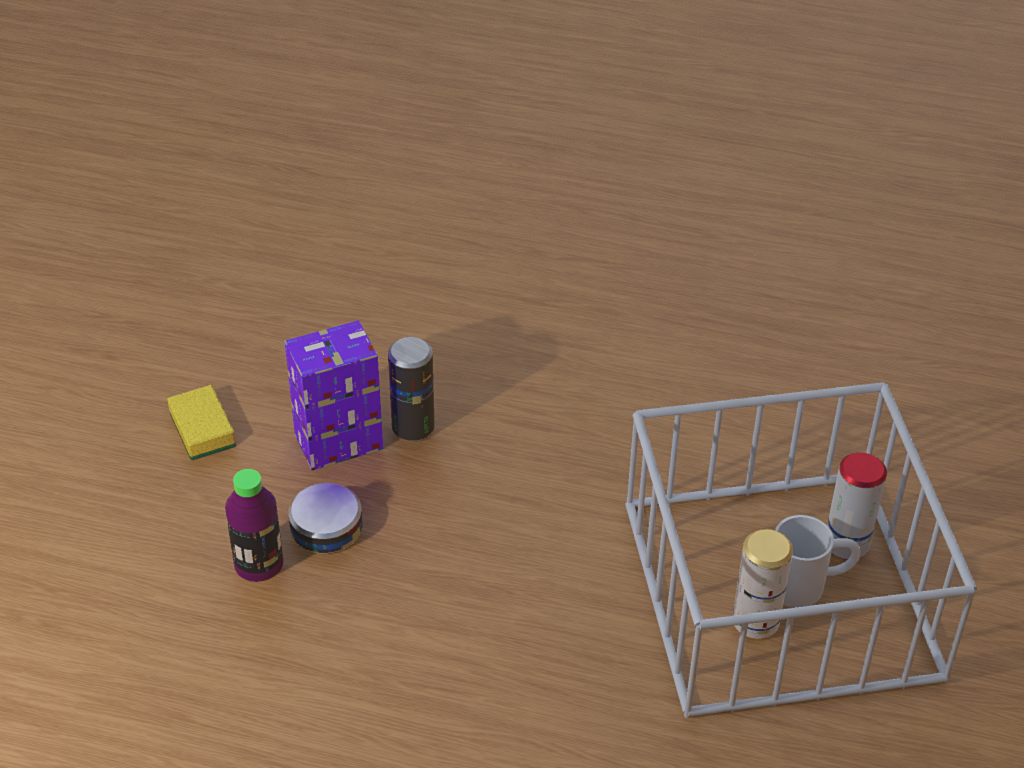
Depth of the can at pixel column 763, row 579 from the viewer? 1.95 m.
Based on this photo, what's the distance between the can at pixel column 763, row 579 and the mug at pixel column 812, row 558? They're about 0.08 m apart.
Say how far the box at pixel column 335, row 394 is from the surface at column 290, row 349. approx 0.07 m
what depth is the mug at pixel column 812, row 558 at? About 2.00 m.
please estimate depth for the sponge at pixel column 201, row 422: Roughly 2.22 m.
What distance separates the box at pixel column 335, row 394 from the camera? It's about 2.13 m away.
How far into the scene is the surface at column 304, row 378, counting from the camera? The depth is 2.09 m.
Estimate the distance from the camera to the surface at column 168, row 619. Its depth is about 2.04 m.
